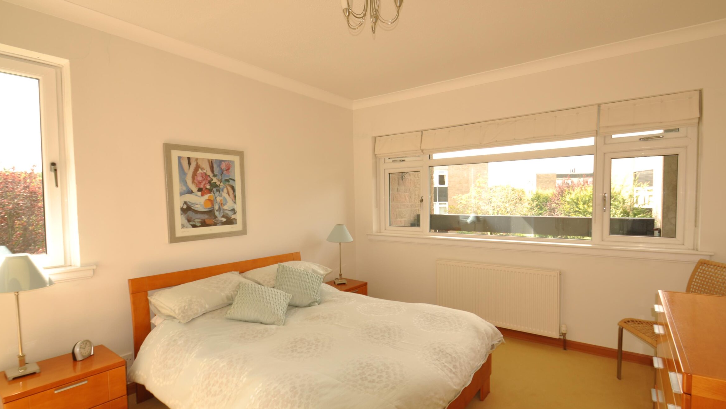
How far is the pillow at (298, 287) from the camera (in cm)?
282.3
